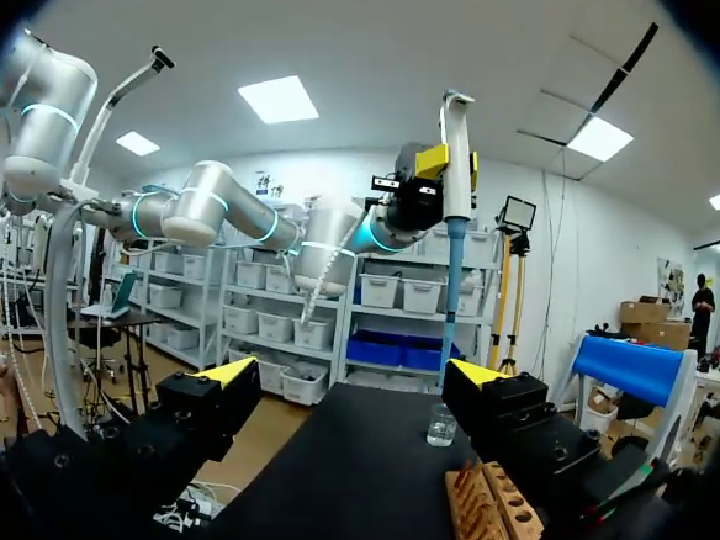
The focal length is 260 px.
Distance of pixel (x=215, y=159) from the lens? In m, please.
About 3.07 m.
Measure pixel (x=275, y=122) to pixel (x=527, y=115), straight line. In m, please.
About 2.41 m.
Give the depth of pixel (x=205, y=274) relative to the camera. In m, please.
About 2.24 m.
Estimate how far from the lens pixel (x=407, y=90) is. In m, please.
About 1.68 m.
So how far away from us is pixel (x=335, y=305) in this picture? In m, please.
About 2.00 m.
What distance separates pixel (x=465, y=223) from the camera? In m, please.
About 0.21 m.
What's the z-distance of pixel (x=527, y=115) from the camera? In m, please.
About 1.57 m.
